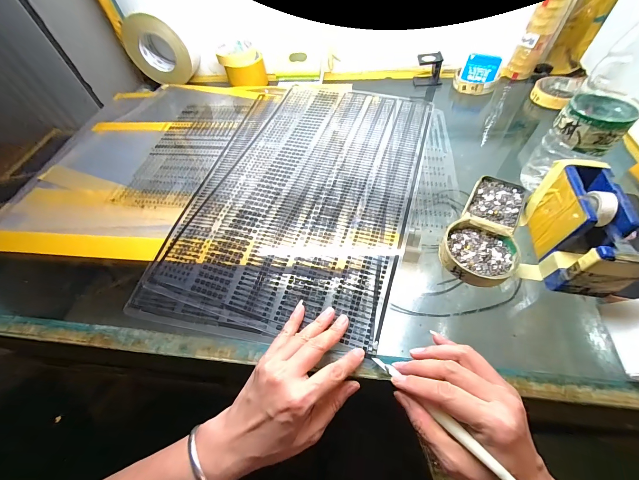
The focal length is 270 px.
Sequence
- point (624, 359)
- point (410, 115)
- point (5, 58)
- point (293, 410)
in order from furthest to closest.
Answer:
point (5, 58), point (410, 115), point (624, 359), point (293, 410)

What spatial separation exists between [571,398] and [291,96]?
0.617 meters

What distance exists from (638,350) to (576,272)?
83 millimetres

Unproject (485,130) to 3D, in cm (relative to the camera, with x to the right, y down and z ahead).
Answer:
(42.0, -27.6, 68.1)

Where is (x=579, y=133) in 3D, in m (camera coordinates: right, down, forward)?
(0.293, -0.120, 0.304)

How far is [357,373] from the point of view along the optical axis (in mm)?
271

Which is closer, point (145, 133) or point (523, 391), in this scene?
point (523, 391)

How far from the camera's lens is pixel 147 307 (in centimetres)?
32.2

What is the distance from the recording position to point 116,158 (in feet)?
1.734

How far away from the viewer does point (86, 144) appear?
0.529 meters

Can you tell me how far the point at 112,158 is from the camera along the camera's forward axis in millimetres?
528

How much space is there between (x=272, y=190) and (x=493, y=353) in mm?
447

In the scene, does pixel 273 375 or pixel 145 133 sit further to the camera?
pixel 145 133

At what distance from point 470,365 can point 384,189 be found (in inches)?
9.56

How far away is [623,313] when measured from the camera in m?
0.263

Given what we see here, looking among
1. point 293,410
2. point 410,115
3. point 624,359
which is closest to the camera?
point 293,410

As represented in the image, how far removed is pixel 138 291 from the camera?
1.106ft

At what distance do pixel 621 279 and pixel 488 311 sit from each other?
0.754 ft

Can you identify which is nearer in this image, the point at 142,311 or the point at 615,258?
the point at 615,258

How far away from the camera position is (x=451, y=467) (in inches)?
8.09

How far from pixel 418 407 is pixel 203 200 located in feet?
1.230

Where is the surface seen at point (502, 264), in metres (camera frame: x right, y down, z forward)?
(0.212, 0.028, 0.312)

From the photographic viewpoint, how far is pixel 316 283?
0.317 m
